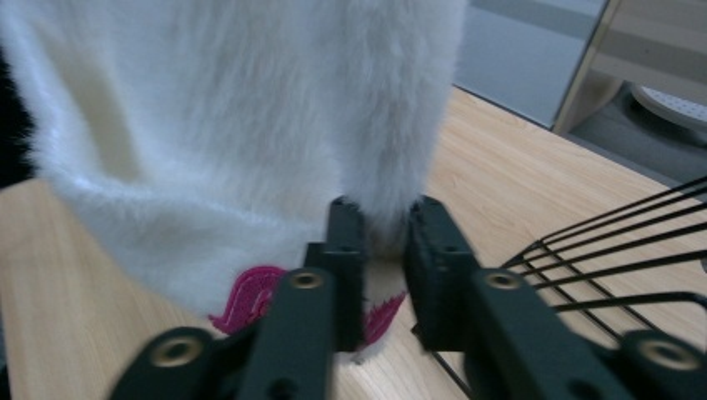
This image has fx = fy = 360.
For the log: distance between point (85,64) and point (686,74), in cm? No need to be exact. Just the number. 148
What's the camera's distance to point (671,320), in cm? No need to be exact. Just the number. 29
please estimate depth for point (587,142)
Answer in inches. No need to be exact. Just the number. 58
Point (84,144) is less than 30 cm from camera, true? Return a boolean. True
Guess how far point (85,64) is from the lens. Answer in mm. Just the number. 123
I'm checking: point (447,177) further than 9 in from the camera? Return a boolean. True
